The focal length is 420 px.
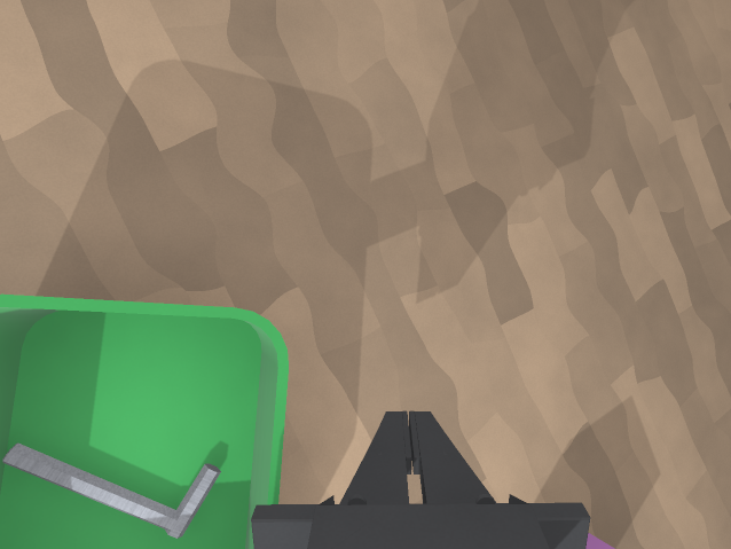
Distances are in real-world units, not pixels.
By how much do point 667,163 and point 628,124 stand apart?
4.2 centimetres

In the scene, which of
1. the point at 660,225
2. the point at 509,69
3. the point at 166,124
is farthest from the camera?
the point at 660,225

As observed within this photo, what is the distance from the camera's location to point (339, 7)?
0.219 m

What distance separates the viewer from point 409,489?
208mm

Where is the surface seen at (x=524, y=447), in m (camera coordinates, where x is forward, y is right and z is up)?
(0.231, 0.088, -0.096)

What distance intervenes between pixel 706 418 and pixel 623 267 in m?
0.122

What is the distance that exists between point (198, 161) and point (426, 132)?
0.383 feet

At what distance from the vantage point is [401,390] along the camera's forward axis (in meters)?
0.211

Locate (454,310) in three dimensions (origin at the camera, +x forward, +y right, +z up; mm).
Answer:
(225, 48, -19)

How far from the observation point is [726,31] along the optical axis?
0.324 metres

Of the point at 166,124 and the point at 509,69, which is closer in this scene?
the point at 166,124

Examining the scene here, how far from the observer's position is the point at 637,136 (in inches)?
11.06

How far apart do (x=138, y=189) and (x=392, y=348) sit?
13.4 centimetres

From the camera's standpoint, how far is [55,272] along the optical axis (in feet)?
0.559

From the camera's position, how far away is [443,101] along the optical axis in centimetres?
23.4

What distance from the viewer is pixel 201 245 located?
0.616 feet
